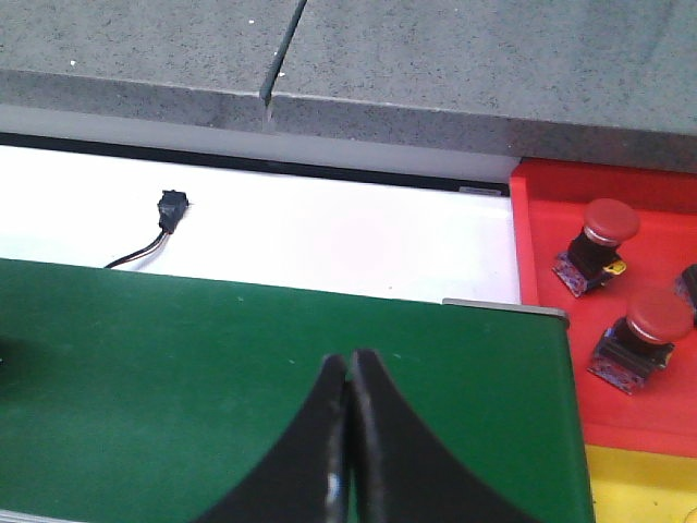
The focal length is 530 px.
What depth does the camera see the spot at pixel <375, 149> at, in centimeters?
about 48.3 cm
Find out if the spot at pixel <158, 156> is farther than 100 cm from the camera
no
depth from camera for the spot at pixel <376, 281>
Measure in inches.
about 17.1 in
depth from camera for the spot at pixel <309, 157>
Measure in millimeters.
about 505 mm
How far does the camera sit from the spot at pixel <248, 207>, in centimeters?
about 48.4 cm
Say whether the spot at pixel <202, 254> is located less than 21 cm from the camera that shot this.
no
